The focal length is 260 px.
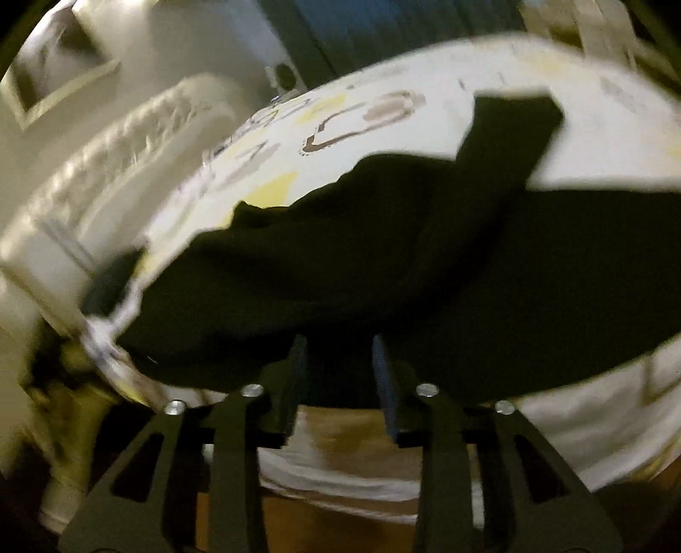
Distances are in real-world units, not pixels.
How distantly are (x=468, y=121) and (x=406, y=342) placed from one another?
1.067 feet

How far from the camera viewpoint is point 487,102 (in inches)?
11.12

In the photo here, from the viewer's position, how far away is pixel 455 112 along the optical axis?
327 millimetres

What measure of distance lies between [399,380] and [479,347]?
0.066m

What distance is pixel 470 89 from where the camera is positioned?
37.4 cm

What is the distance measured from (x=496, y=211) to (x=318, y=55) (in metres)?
3.146

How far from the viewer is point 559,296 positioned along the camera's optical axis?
0.113m

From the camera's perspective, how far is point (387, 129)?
38.1cm

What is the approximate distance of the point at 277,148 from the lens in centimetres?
62.2

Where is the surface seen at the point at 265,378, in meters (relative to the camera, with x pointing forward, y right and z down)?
(0.091, -0.028, 0.039)

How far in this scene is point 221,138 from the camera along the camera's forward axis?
127.9 centimetres

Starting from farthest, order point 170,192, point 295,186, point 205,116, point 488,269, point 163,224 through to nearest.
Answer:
point 205,116
point 170,192
point 163,224
point 295,186
point 488,269

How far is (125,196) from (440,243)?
48.08 inches

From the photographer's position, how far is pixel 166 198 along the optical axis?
0.988 metres

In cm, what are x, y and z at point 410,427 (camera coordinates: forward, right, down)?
(6.6, 2.1, 4.5)

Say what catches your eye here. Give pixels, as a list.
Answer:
- white headboard [127,141]
- pants [383,264]
- bedspread [596,149]

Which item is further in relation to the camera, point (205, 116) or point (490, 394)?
point (205, 116)

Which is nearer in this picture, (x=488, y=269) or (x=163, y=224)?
(x=488, y=269)
